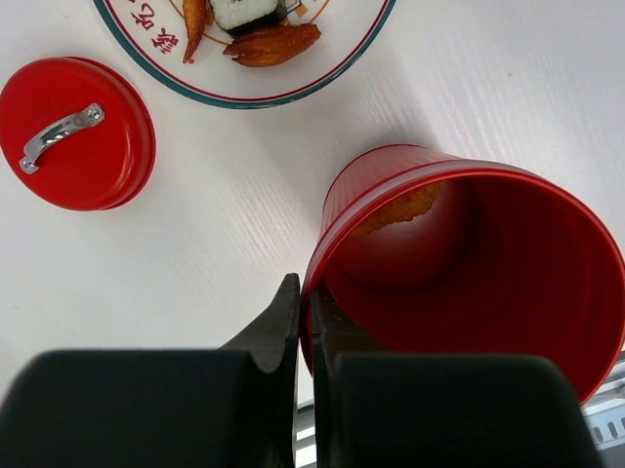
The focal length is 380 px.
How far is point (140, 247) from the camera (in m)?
0.306
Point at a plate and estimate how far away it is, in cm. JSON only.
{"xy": [148, 26], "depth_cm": 24.5}
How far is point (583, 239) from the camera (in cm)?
13.6
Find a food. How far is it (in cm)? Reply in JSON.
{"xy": [270, 46], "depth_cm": 23.3}
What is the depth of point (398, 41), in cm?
24.8
